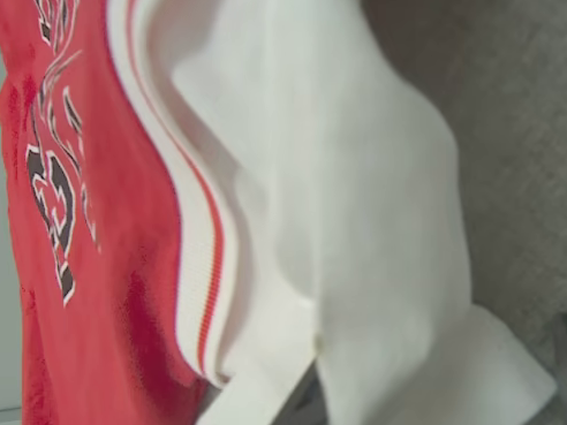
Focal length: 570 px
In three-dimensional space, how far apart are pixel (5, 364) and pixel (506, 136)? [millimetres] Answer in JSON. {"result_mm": 1293}
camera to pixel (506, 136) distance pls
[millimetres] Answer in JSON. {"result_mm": 84}
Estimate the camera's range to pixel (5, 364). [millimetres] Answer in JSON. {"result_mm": 1216}
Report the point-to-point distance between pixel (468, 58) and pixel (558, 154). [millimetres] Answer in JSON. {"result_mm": 22}
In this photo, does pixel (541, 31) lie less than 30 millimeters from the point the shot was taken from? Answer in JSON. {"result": false}
